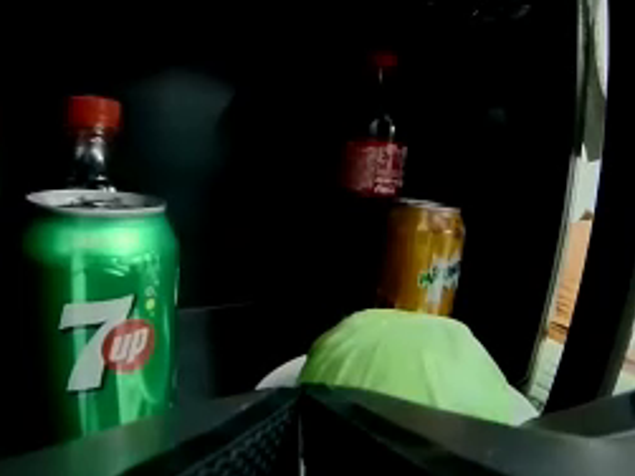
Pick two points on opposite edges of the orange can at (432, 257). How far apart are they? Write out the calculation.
Actual size ≈ 5.6 cm
Edge pixels: (385, 251), (460, 262)
Size in pixels = √((460 - 385)² + (262 - 251)²) = 76 px
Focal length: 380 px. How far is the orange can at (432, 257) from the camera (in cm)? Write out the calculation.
Depth = focal length · actual size / size in pixels = 380 · 5.6 / 76 = 28.0 cm
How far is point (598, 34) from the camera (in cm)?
23.5
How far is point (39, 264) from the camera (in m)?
0.108
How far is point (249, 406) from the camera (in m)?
0.093
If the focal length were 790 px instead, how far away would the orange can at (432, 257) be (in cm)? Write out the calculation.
Depth = focal length · actual size / size in pixels = 790 · 5.6 / 76 = 58.2 cm
